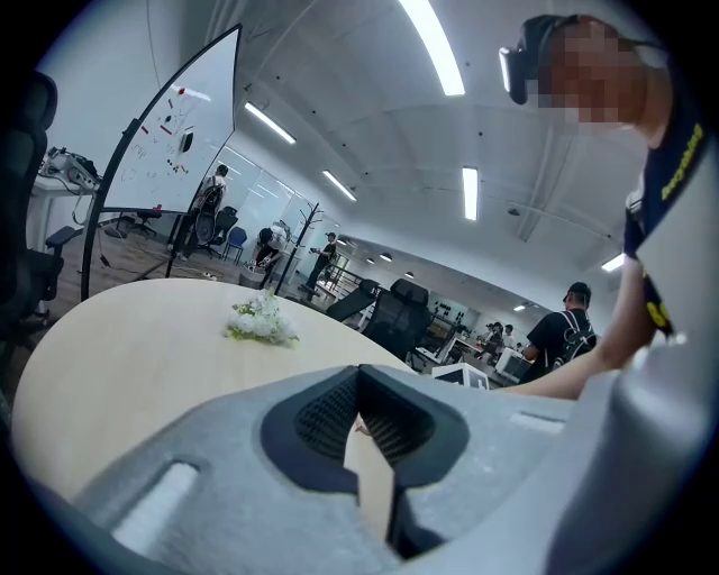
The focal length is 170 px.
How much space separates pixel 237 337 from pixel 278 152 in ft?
16.372

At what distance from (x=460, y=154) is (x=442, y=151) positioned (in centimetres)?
33.5

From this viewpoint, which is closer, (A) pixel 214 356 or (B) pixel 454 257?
(A) pixel 214 356

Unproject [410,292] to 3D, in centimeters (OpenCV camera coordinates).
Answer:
(45.9, 8.7, 147.0)

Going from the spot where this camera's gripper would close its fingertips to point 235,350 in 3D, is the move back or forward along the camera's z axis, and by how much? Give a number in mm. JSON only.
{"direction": "forward", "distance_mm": 190}

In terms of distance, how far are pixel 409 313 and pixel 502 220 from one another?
3689 mm

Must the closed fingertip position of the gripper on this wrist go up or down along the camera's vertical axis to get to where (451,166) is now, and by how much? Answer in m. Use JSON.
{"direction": "up", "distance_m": 2.316}

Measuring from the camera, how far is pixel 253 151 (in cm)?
306.0

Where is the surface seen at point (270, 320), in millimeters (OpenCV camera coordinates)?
(-224, 96, 396)

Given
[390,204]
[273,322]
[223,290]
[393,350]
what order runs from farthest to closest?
[390,204] → [393,350] → [223,290] → [273,322]

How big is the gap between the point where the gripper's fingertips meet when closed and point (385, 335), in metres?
1.417

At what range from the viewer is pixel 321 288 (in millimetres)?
5274

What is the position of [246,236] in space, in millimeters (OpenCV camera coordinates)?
(-2832, -1173, 3762)

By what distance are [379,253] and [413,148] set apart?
320.9 centimetres

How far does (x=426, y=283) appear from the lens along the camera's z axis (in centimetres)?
478.0

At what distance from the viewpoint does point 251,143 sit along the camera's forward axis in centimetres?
293.1

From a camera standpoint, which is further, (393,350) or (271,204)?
(271,204)

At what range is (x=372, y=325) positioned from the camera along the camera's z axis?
58.63 inches

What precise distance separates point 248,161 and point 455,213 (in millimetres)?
5307

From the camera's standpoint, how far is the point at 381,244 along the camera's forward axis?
4.959m

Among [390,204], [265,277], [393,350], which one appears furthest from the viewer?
[390,204]

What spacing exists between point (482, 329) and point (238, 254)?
664.2cm

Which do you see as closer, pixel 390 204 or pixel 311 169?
pixel 311 169

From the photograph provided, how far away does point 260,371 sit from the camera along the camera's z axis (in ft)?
0.951

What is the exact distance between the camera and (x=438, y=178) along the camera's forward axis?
319.1 centimetres

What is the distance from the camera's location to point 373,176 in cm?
436.1

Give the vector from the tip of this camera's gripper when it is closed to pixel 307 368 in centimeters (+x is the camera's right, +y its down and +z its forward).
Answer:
(-13.4, 15.7, 26.9)
